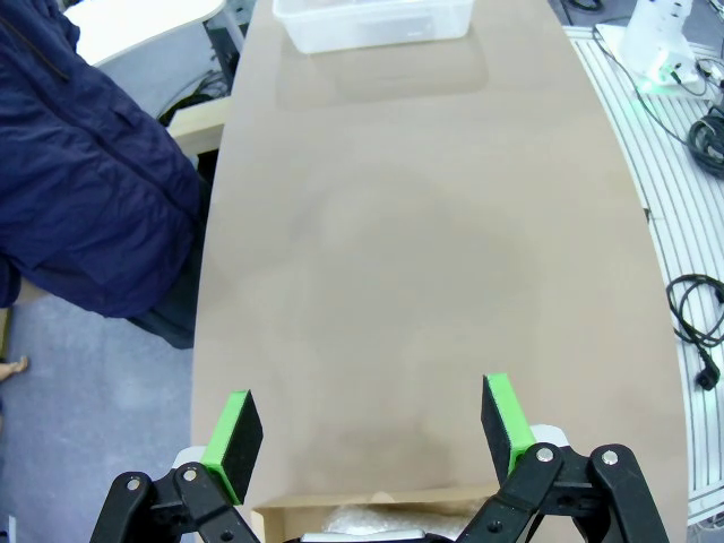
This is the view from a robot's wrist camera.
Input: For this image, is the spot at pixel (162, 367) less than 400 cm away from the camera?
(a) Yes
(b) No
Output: a
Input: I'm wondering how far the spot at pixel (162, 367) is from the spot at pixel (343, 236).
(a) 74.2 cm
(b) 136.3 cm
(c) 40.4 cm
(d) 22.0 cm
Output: b
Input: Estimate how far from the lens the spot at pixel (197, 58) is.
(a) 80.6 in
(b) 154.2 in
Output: a
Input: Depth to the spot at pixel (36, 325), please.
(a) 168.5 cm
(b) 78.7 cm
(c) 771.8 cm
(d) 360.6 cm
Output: a
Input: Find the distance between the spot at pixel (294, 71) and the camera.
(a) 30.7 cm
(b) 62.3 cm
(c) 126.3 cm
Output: b
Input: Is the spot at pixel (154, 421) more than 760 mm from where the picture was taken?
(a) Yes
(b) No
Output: a
